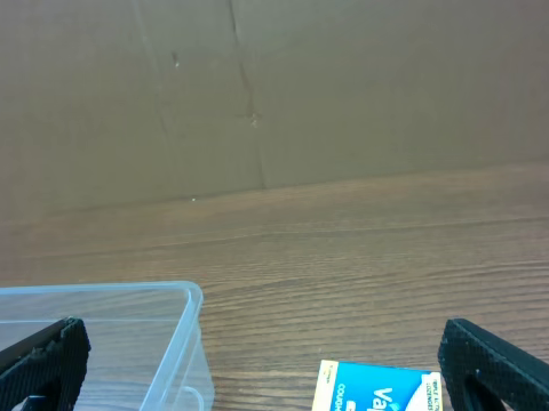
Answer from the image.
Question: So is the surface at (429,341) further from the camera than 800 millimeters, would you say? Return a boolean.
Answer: false

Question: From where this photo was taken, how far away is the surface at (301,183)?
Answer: 63.1 centimeters

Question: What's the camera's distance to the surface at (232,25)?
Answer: 52.7 centimeters

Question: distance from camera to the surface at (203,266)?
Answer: 46.1 centimeters

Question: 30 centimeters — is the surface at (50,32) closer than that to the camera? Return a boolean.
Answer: false

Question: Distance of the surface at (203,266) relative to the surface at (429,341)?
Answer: 26.6 centimeters

